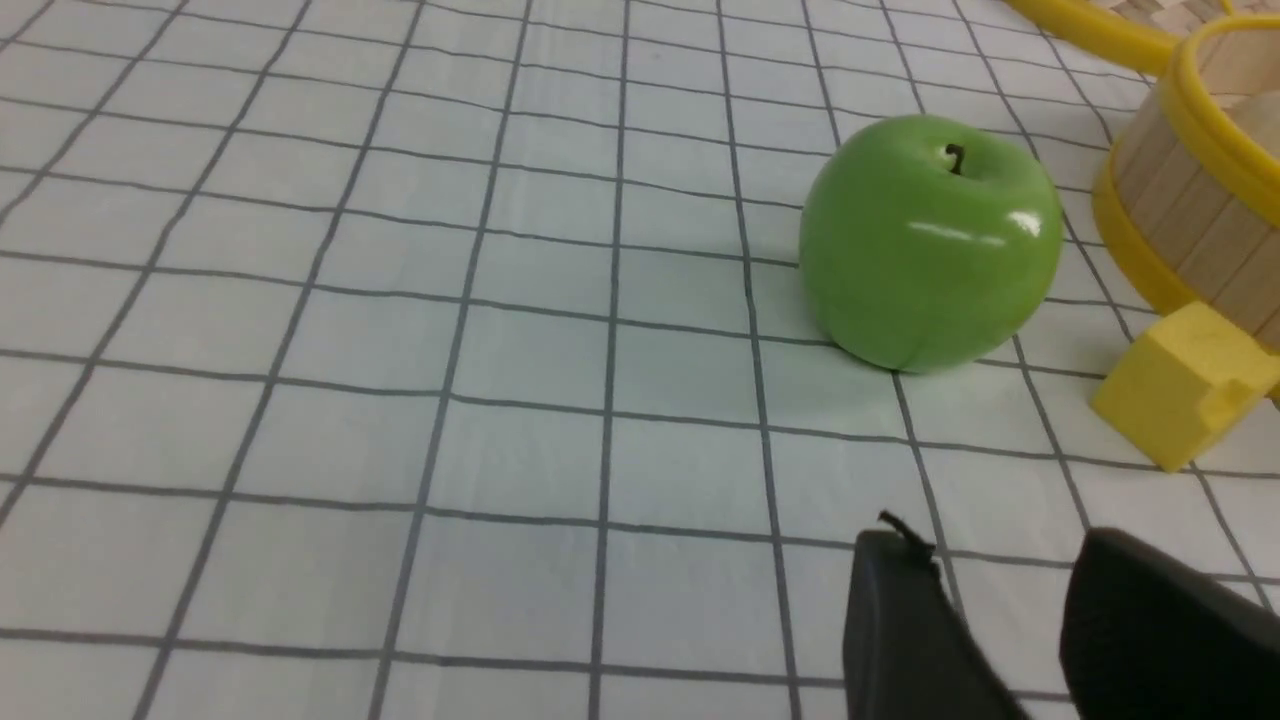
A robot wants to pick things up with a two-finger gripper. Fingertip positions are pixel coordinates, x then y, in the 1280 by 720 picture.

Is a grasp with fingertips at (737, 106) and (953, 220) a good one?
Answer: No

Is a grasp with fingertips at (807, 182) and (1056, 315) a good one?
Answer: Yes

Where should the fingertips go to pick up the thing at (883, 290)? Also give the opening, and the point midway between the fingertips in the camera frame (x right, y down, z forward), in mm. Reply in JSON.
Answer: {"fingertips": [[790, 196], [1061, 305]], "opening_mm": 90, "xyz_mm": [88, -39, 288]}

